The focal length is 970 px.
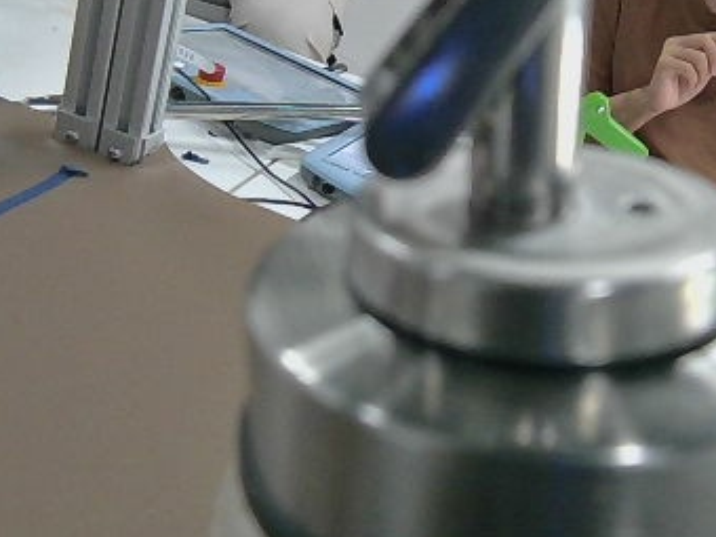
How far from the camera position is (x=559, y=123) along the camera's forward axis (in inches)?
7.50

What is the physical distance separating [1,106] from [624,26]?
3.524ft

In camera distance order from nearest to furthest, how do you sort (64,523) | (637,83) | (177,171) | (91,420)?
(64,523), (91,420), (177,171), (637,83)

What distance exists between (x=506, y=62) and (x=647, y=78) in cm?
140.4

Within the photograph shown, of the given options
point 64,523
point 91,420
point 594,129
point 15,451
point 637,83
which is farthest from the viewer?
point 637,83

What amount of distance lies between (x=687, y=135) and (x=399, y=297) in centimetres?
137.6

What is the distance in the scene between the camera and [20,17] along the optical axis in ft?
3.888

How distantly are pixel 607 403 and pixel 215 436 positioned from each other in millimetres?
305

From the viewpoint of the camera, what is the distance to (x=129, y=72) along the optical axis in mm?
631

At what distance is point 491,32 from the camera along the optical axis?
176mm

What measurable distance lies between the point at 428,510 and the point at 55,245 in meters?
0.430

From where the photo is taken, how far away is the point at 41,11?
123.1 cm

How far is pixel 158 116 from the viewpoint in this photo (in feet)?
2.169

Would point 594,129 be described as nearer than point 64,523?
No

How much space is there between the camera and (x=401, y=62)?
0.600ft

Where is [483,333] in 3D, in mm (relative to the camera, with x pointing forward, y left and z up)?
(179, -23, -12)

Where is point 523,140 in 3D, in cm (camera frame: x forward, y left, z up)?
(18.9, -3.3, 2.5)

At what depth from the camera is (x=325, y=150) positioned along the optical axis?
38.73 inches

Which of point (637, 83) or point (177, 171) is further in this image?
point (637, 83)

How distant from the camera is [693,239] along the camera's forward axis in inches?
7.54

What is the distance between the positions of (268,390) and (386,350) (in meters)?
0.026

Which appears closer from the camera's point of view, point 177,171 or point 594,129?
point 177,171

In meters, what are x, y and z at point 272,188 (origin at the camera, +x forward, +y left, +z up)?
(0.937, 0.082, 0.077)
